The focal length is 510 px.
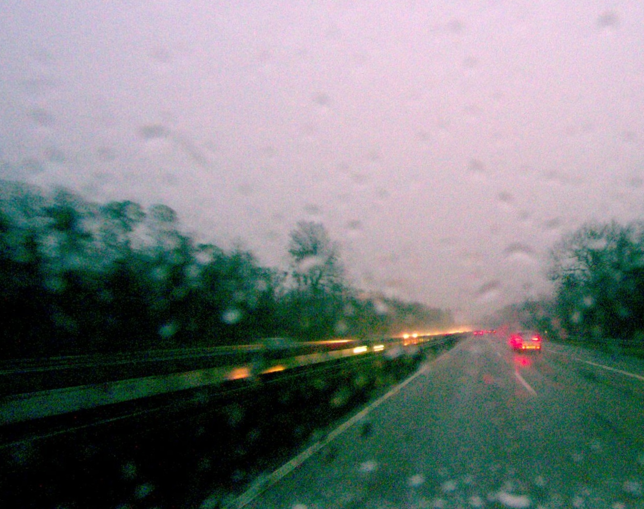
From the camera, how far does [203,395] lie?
6.69 metres

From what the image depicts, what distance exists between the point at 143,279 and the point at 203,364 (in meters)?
57.1

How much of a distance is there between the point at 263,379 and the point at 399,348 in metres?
15.2

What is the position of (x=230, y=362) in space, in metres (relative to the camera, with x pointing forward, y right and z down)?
(8.05, -1.28, 1.60)

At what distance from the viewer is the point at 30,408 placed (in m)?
5.06

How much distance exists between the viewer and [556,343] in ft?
93.2

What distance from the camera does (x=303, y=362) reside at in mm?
11363

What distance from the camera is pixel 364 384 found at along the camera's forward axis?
13.5 metres

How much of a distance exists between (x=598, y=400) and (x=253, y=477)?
7.56 metres

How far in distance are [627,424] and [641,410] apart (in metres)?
1.38

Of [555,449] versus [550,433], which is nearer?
[555,449]

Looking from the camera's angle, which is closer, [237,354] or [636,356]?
[237,354]

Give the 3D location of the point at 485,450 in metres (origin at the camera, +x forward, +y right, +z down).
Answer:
(5.87, 2.00, 2.42)

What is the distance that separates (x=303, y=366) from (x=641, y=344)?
79.0ft

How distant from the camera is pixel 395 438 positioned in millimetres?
6735

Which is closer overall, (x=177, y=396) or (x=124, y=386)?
(x=124, y=386)

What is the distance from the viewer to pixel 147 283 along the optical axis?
204 ft

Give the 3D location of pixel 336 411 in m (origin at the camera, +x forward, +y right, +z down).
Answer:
(9.49, 0.26, 2.89)

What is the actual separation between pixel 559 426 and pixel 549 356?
24242mm

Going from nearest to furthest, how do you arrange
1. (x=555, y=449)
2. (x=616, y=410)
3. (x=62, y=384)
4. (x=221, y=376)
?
(x=62, y=384), (x=555, y=449), (x=221, y=376), (x=616, y=410)

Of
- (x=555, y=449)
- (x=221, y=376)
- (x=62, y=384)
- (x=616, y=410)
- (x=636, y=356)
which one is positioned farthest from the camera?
(x=636, y=356)

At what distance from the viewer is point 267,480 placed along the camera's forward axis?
17.6 ft

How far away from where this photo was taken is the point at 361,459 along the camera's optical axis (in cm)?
584
